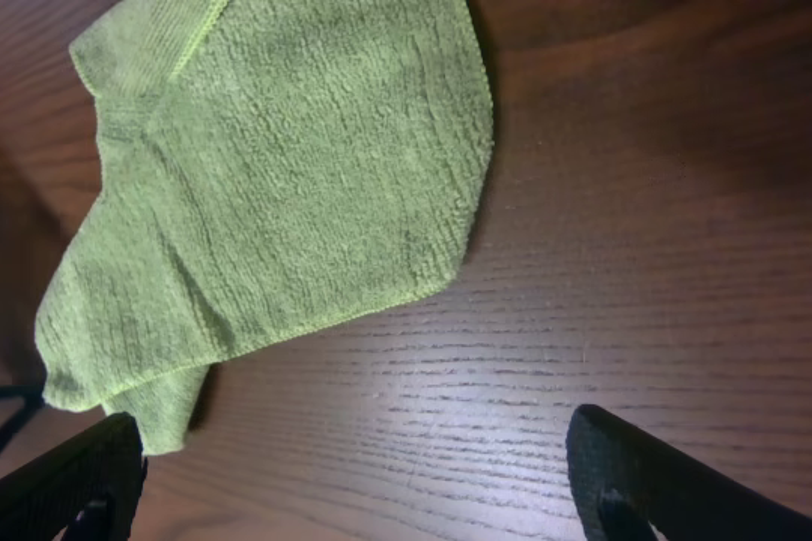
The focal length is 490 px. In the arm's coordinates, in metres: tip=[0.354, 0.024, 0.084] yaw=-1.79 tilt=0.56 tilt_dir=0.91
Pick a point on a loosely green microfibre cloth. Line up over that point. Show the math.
Loosely green microfibre cloth: pixel (293, 110)
Spot straight below the gripper: (474, 321)
Gap right in the image ~ -0.075 m
Gap up in the image ~ 0.075 m
Image right, in the arm's axes = (cos(yaw), sin(yaw)) = (cos(-1.79), sin(-1.79)) = (-0.217, -0.976)
Image up, in the arm's axes = (-sin(yaw), cos(yaw)) = (0.976, -0.217)
Move = gap right * image right + gap up * image up = -0.075 * (-0.217, -0.976) + 0.075 * (0.976, -0.217) = (0.089, 0.057) m
New position = tip + move = (0.354, 0.024) + (0.089, 0.057) = (0.443, 0.081) m
Length of the move = sqrt(0.089**2 + 0.057**2) = 0.106 m
Lined up before moving (within 0.02 m)? 0.106 >= 0.02, so no
